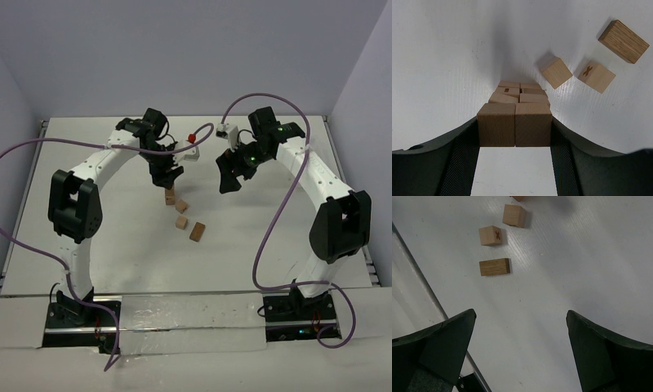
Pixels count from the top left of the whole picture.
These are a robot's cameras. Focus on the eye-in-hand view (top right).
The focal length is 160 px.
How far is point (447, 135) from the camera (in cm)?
9.6
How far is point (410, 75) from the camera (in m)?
0.232
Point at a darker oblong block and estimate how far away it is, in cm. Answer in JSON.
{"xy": [623, 41], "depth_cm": 20.9}
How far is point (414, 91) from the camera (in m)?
0.240
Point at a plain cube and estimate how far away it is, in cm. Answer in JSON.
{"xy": [555, 72], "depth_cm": 20.4}
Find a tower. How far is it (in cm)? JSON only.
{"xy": [514, 96], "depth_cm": 18.4}
